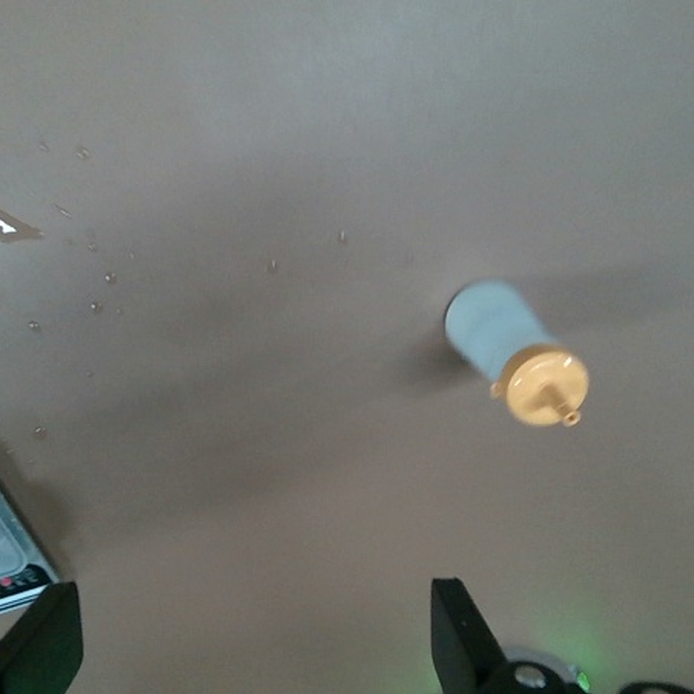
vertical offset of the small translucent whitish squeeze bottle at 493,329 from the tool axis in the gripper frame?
Up: 5.7 centimetres.

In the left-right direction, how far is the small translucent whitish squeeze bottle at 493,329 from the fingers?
Right: 16.8 centimetres.

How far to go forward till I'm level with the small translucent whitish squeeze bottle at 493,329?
31.0 centimetres.

